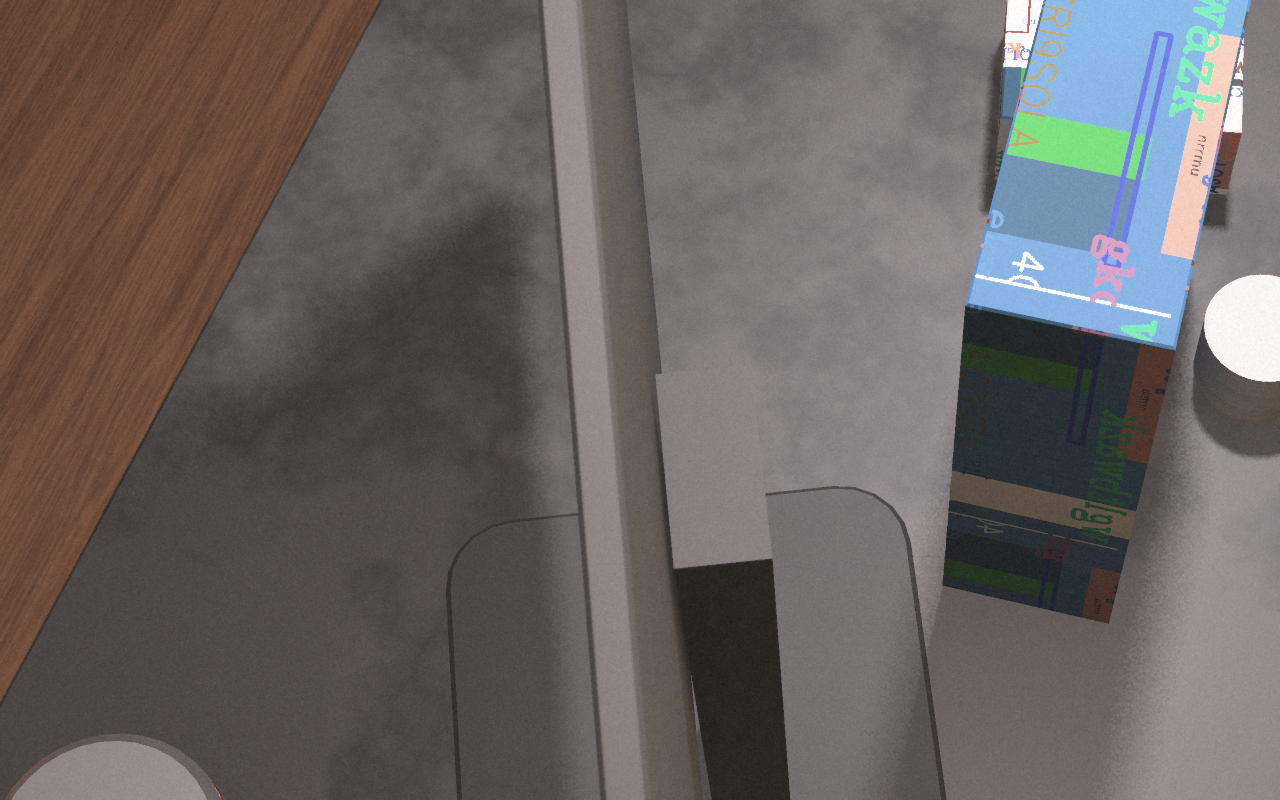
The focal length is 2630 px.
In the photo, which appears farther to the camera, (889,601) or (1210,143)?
(889,601)

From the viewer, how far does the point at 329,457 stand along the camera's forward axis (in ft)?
3.27

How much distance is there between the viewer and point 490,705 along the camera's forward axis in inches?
36.90

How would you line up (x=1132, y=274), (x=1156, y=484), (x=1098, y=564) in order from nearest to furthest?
(x=1132, y=274) → (x=1098, y=564) → (x=1156, y=484)

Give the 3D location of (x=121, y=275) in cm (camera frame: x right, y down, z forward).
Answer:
(-37.0, -8.9, 188.1)

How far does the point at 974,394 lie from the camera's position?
808mm

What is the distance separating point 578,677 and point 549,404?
0.11m

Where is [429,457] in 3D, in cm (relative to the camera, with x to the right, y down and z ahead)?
(-7.9, 2.2, 99.2)

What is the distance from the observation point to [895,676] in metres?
0.93

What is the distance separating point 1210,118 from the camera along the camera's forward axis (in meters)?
0.78

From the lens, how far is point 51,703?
96.1 cm

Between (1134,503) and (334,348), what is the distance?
329 mm

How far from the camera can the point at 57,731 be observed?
956 millimetres

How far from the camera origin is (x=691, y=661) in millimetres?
725

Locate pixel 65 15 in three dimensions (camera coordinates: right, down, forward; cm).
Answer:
(-43.3, -28.9, 198.3)

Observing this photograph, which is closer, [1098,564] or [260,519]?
[1098,564]

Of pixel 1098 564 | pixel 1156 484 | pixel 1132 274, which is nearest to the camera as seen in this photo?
pixel 1132 274

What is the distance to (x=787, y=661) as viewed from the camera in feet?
3.07

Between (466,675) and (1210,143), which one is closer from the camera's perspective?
(1210,143)

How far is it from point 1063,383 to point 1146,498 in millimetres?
193

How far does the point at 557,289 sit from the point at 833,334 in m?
0.11

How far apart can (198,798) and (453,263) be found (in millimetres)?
240

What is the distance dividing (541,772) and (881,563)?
0.14m
